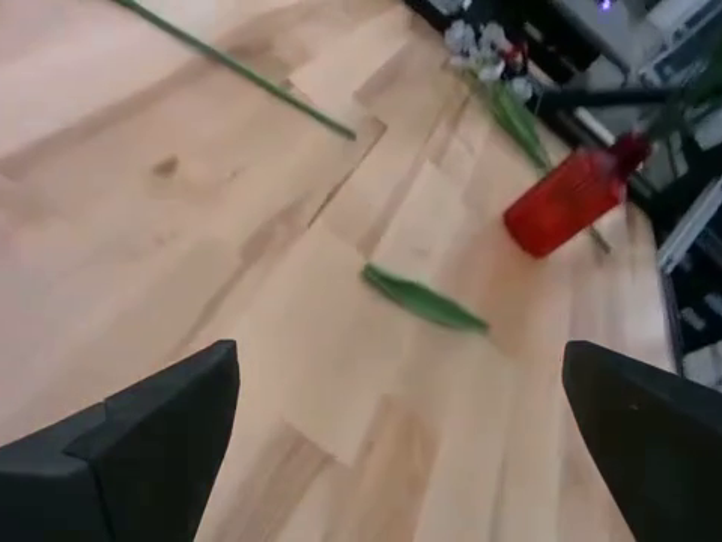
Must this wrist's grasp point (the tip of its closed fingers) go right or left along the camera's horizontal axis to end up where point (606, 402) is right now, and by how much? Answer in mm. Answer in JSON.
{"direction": "right", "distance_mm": 36}

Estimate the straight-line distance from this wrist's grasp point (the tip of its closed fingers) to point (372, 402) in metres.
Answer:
0.162

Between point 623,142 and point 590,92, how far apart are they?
29.3 centimetres

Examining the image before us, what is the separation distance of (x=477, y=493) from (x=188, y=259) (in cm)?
20.1

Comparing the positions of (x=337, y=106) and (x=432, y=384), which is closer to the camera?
(x=432, y=384)

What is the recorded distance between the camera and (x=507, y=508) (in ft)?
0.896

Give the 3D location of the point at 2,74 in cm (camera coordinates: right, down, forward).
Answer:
(-18.4, -10.1, 24.8)

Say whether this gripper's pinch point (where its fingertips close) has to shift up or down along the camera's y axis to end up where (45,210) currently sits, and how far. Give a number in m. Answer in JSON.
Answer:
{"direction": "up", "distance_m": 0.048}

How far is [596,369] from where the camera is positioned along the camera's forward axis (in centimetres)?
9.4

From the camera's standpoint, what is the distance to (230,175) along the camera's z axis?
296 millimetres

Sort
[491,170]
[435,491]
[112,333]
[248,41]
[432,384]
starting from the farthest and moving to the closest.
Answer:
[491,170] → [248,41] → [432,384] → [435,491] → [112,333]

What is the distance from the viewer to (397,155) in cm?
41.1

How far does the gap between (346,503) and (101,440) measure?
0.186 metres

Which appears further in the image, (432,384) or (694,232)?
(694,232)

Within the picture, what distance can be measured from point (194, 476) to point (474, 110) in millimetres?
536

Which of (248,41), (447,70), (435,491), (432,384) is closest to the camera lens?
(435,491)

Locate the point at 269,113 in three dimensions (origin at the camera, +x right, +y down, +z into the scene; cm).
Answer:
(-6.5, -11.2, 34.9)

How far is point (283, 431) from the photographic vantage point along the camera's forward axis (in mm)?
227

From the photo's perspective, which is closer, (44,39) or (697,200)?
(44,39)

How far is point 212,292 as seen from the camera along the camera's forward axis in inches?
9.72

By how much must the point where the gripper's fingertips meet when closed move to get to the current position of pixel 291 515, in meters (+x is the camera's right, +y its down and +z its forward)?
(-0.040, 0.086, 0.099)

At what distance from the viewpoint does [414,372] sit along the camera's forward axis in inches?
11.42

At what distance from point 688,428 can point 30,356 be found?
0.213 meters

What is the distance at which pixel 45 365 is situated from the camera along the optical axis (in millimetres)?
190

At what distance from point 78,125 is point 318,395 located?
0.190 metres

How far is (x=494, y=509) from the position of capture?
26.7 centimetres

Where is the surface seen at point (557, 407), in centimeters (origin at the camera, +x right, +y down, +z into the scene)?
(13.9, 9.7, 34.4)
